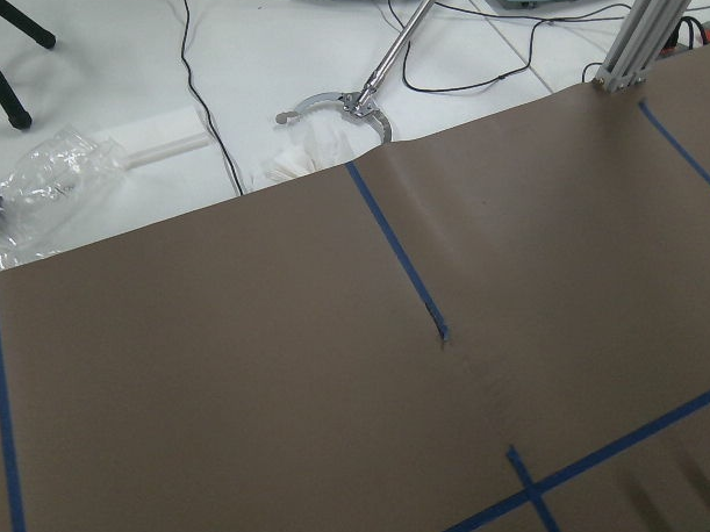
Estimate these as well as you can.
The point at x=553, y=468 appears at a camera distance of 491 mm.
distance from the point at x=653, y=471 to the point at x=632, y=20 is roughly 495 mm
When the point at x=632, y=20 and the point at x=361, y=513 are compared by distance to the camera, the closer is the point at x=361, y=513.
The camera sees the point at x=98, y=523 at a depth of 421 mm.
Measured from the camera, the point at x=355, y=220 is 596 mm away.
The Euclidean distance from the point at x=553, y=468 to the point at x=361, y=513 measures 181 mm.
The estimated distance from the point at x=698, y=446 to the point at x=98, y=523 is 545 mm.
